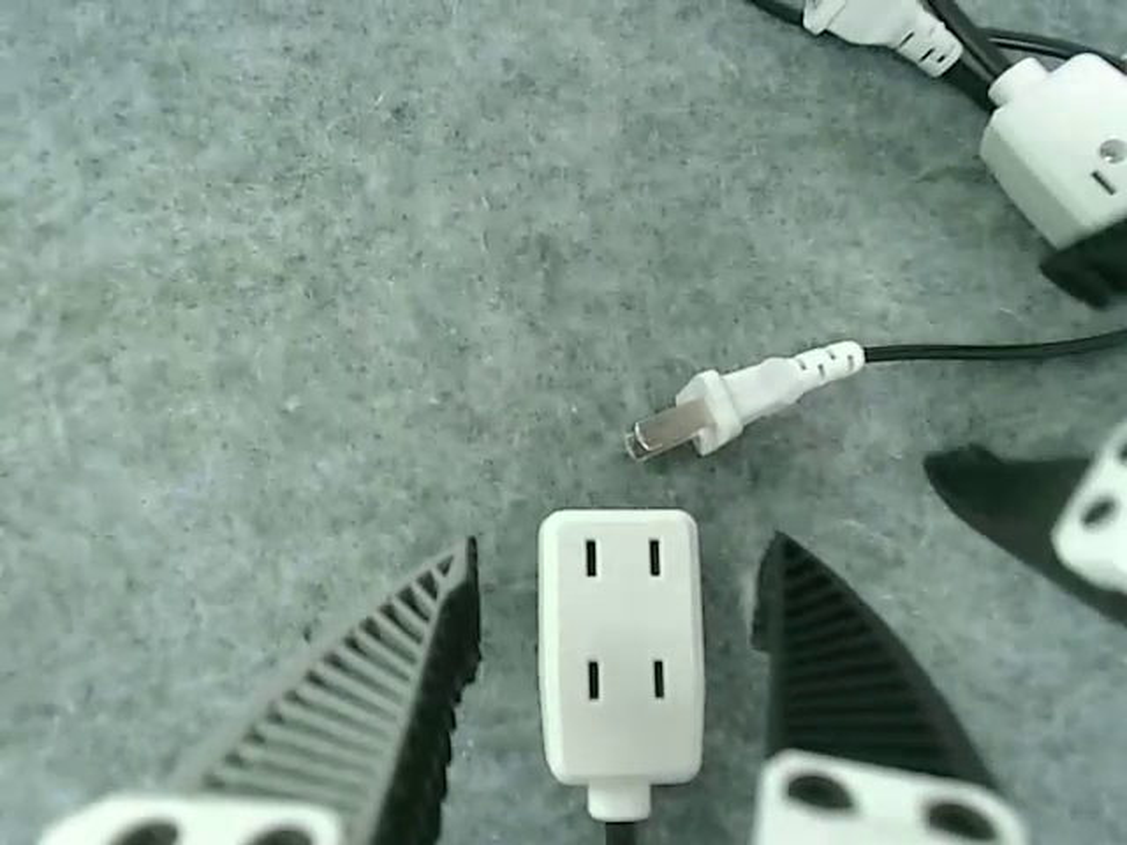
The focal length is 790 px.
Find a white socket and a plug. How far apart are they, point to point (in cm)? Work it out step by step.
White socket: pixel (620, 641), depth ≈ 14.5 cm
Plug: pixel (740, 396), depth ≈ 16.3 cm
Gap in the image plane ≈ 5.2 cm
Depth gap = 16.3 - 14.5 = 1.8 cm
Straight-line distance = √(gap in the image plane² + depth gap²) = √(5.2² + 1.8²) = 5.5 cm
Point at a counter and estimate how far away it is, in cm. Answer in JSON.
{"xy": [265, 264], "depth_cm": 17.8}
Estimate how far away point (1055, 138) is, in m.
0.19
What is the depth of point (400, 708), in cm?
8.9
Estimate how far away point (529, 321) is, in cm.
18.0
